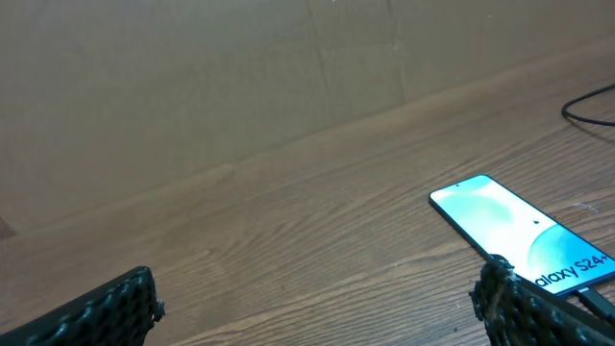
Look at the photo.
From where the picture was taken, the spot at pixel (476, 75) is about 0.644 m away.
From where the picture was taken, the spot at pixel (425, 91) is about 0.639 m away.
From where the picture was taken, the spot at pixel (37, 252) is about 0.524 m away.
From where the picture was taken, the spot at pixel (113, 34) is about 0.500 m away.
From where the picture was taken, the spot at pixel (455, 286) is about 0.265 m away.
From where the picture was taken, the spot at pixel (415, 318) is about 0.251 m away.
